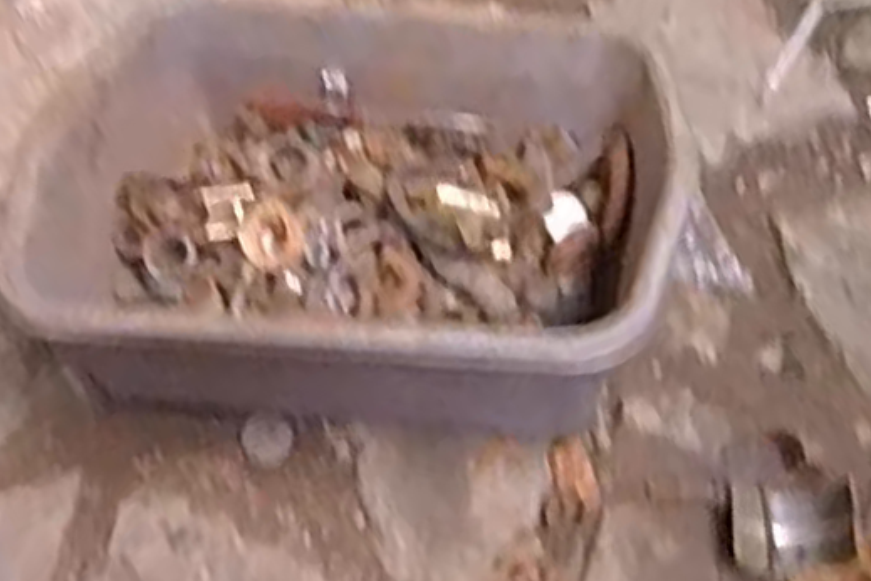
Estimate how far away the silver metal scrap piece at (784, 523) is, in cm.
60.6
